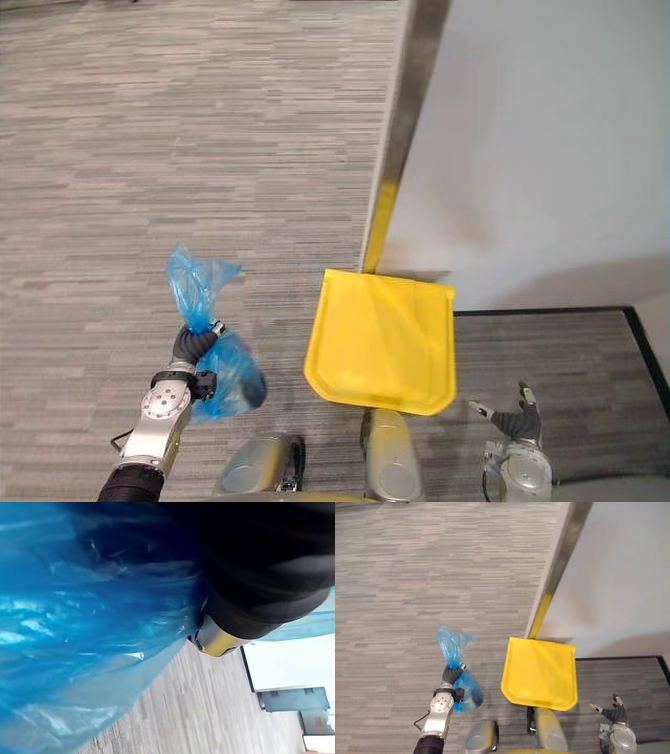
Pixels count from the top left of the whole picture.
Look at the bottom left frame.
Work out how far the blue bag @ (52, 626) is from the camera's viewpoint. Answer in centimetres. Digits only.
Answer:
10.5
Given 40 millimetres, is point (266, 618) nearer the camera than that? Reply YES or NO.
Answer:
NO.
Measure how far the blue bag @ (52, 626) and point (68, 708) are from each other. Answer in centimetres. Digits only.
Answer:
5.7
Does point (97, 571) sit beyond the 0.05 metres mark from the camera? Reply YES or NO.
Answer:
YES.
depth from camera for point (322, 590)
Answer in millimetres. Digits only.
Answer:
79
